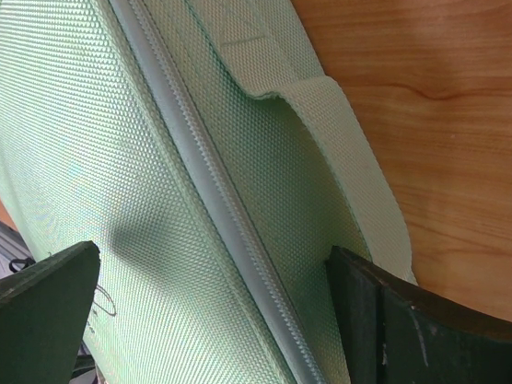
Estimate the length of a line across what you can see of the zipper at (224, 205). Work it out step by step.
True size ≈ 1.0 cm
Edge pixels: (209, 213), (239, 198)
Apparent size = √((239 − 209)² + (213 − 198)²) = 34 px
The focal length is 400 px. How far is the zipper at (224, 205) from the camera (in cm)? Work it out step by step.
Depth = focal length × true size / apparent size = 400 × 1.0 / 34 = 11.8 cm
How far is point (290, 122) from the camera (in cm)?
13.2
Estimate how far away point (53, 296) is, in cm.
11.1
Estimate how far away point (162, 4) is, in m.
0.120
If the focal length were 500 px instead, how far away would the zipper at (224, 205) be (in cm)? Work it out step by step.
Depth = focal length × true size / apparent size = 500 × 1.0 / 34 = 14.7 cm
